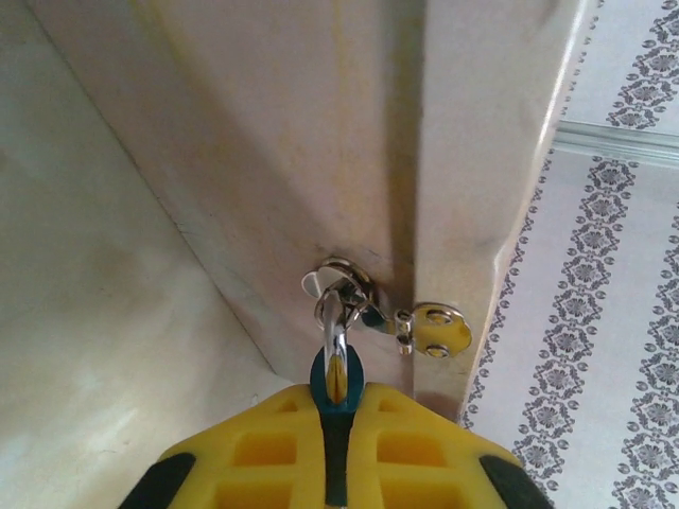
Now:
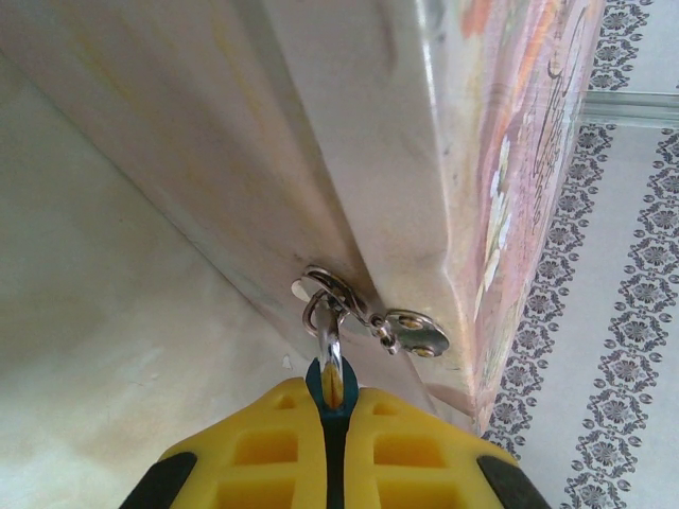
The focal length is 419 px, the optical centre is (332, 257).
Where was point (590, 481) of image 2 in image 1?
hidden
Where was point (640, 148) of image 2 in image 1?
[573, 173]
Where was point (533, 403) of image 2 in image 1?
[474, 410]
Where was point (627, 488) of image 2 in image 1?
[555, 487]
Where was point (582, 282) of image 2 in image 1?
[522, 296]
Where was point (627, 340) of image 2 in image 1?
[559, 351]
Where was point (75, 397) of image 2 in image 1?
[40, 477]
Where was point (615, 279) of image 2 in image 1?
[550, 294]
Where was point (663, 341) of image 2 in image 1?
[589, 352]
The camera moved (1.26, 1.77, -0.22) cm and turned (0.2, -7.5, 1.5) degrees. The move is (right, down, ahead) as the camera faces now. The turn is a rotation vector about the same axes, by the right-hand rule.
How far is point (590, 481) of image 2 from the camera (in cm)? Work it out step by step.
Match in image 1: hidden, so can't triangulate
Depth ≈ 56.8 cm
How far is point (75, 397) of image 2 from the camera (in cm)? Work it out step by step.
Match in image 1: (40, 477)
Lens distortion: small
Corrected for the turn = (40, 477) rotated by (-0.2, 7.5, -1.5) degrees = (120, 469)
Parallax in y = 469 - 397 = 72 px
Pixels from centre = 469 - 257 = 212 px
Depth = (focal length * move down - pixels from centre * move ahead) / parallax = (419 * 1.77 - 212 * (-0.22)) / 72 = (741.63 - (-46.64)) / 72 = 788.27 / 72 = 10.9 cm
